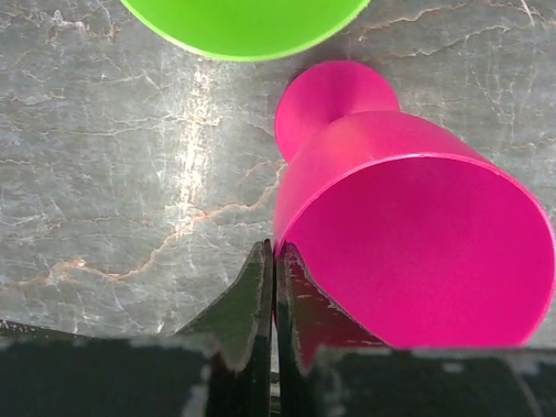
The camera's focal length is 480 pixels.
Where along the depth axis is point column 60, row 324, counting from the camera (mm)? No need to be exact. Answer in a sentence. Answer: The camera is 364mm from point column 60, row 324.
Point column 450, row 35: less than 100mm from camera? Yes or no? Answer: no
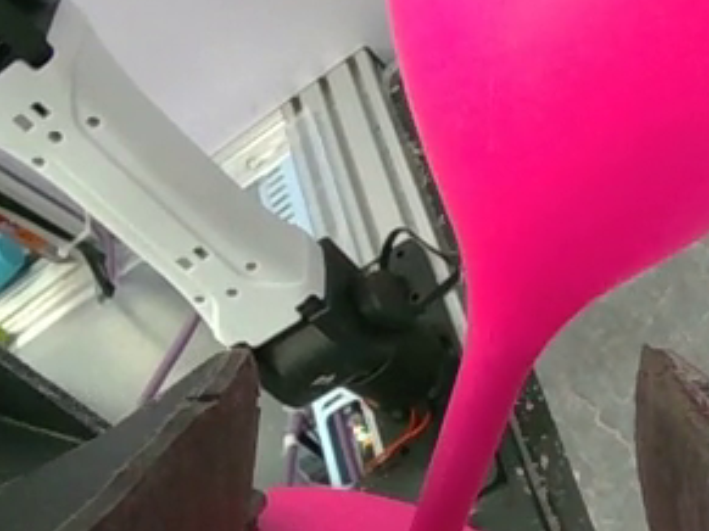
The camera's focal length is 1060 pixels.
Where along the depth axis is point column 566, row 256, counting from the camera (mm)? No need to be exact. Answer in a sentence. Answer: The camera is 133mm from point column 566, row 256.
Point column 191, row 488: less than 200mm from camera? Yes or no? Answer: yes
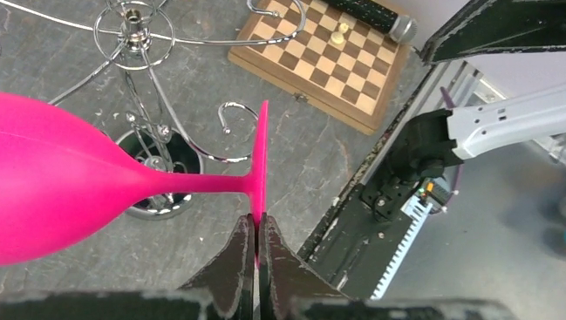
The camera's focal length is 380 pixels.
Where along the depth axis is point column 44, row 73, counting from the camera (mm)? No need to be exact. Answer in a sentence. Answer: The camera is 566mm from point column 44, row 73.
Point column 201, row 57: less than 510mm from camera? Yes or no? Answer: no
